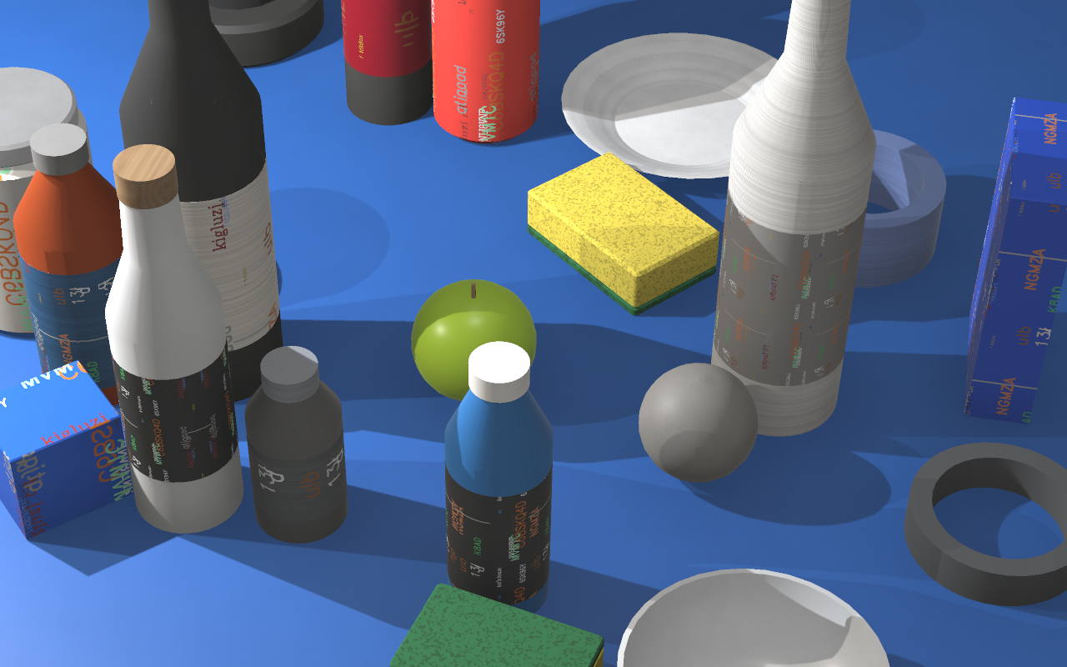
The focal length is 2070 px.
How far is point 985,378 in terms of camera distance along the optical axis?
1192 millimetres

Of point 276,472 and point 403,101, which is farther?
point 403,101

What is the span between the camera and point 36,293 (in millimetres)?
1158

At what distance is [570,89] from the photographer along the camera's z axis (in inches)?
55.94

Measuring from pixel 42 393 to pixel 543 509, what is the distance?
0.948 feet

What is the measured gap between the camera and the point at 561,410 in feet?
3.978

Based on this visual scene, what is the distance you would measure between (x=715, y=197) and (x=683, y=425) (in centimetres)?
28.0

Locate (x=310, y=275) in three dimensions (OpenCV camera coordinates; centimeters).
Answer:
(-14.0, -3.6, 130.1)

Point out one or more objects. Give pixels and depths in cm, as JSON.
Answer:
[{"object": "bottle", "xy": [69, 253], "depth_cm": 113.0}]

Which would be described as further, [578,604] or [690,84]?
[690,84]

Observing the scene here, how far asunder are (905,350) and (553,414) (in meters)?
0.222

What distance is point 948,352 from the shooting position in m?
1.255

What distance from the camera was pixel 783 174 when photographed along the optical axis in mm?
1077

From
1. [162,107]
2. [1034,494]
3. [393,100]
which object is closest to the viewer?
[162,107]

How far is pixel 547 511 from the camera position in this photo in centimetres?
105.6

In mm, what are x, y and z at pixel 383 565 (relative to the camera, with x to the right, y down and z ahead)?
(-81, 126, 1120)

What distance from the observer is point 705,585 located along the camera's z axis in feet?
3.500

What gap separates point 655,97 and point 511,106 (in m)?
0.117
